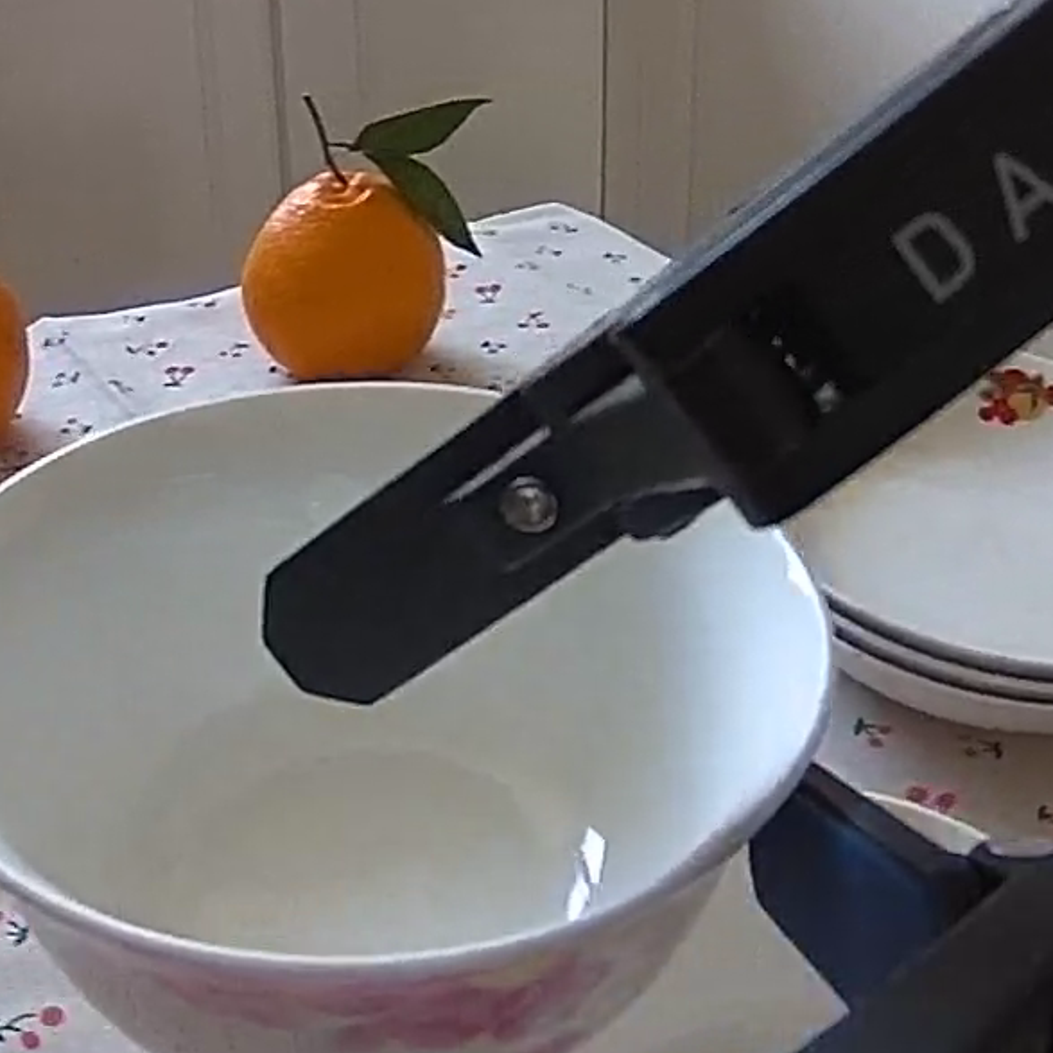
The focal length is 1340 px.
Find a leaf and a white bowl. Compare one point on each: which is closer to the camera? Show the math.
Leaf: pixel (408, 133), depth ~ 48.2 cm
White bowl: pixel (318, 903), depth ~ 16.8 cm
Depths: 16.8 < 48.2
Answer: white bowl
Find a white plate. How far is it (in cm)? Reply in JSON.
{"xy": [1035, 530], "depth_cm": 42.1}
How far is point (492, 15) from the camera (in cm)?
127.0
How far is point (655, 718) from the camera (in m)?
0.167
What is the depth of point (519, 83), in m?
1.321
